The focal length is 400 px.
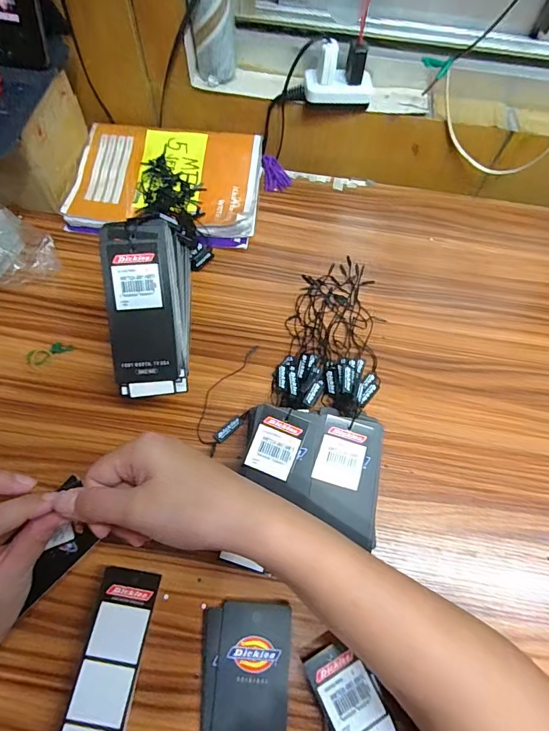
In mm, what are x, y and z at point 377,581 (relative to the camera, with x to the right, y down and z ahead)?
(55, 116, 216)

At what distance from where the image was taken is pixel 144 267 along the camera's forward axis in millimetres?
306

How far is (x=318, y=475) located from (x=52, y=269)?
333 mm

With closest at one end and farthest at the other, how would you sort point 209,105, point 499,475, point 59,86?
1. point 499,475
2. point 59,86
3. point 209,105

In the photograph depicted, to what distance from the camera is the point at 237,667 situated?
0.903 ft

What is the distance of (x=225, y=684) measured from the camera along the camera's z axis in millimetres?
271

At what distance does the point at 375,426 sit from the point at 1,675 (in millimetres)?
314

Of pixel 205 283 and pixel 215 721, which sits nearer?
pixel 215 721

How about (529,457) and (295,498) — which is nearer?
(295,498)

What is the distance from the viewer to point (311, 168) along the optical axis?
50.9cm

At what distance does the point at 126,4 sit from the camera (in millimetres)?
387

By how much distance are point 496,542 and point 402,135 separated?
16.97 inches

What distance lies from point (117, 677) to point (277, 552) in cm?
15.2

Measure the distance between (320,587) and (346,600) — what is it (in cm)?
1.6

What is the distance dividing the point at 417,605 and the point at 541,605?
160mm

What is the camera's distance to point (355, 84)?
424 mm

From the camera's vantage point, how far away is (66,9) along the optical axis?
381 millimetres

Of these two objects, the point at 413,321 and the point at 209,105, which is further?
the point at 209,105

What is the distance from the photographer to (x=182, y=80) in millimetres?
439

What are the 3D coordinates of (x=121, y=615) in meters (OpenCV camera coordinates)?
(-0.103, 0.169, 0.272)

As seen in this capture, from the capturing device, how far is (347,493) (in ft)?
1.010

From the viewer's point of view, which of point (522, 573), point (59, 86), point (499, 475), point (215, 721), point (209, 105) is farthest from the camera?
point (209, 105)

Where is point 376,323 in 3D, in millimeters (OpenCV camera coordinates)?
(104, -42, 407)
